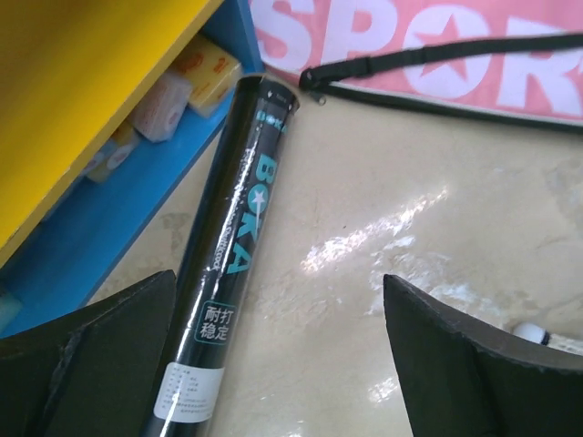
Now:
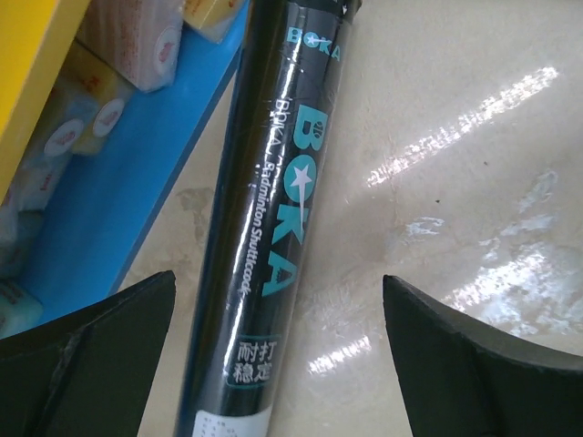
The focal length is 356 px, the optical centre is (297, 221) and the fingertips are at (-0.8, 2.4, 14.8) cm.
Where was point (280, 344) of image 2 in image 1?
[234, 316]
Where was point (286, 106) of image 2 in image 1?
[253, 154]
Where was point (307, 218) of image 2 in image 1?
[260, 226]
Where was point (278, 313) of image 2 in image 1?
[235, 290]
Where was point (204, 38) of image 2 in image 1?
[197, 115]
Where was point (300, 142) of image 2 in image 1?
[259, 176]
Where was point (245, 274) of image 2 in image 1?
[217, 256]
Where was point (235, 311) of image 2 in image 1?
[207, 283]
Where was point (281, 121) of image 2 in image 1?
[249, 162]
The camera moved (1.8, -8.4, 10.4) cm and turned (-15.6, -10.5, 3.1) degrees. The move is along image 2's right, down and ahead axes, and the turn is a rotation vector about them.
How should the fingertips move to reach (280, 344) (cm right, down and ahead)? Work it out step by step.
Match in image 1: (234, 316)
Lens distortion: small
Corrected for the turn = (234, 316) rotated by (15.6, 10.5, -3.1) degrees = (304, 217)
Parallax in y = 217 − 344 = -127 px
Pixels from centre = 217 − 221 = -4 px
Depth = (focal length × move down − pixels from centre × move ahead) ÷ parallax = (356 × (-8.4) − (-4) × 10.4) ÷ (-127) = (-2990.4 − (-41.6)) ÷ (-127) = -2948.8 ÷ (-127) = 23.2 cm
Right of the camera = (x − centre x) × depth ÷ focal length = (280 − 297) × 23.2 ÷ 356 = -1.1 cm
Down from the camera = (y − centre y) × depth ÷ focal length = (344 − 221) × 23.2 ÷ 356 = 8.0 cm
Offset = (right, down, depth) − fingertips = (-1.1, 8.0, 23.2) − (-0.8, 2.4, 14.8) = (-0.3, 5.6, 8.4) cm
Between the fingers? no
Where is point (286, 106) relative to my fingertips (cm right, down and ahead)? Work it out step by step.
Match in image 1: (253, 154)
Lens distortion: small
Corrected for the turn = (253, 154) rotated by (15.6, 10.5, -3.1) degrees = (311, 47)
Parallax in y = 47 − 106 = -59 px
Pixels from centre = 47 − 221 = -174 px
Depth = (focal length × move down − pixels from centre × move ahead) ÷ parallax = (356 × (-8.4) − (-174) × 10.4) ÷ (-59) = (-2990.4 − (-1809.6)) ÷ (-59) = -1180.8 ÷ (-59) = 20.0 cm
Right of the camera = (x − centre x) × depth ÷ focal length = (286 − 297) × 20.0 ÷ 356 = -0.6 cm
Down from the camera = (y − centre y) × depth ÷ focal length = (106 − 221) × 20.0 ÷ 356 = -6.5 cm
Offset = (right, down, depth) − fingertips = (-0.6, -6.5, 20.0) − (-0.8, 2.4, 14.8) = (0.2, -8.9, 5.2) cm
Between the fingers? no
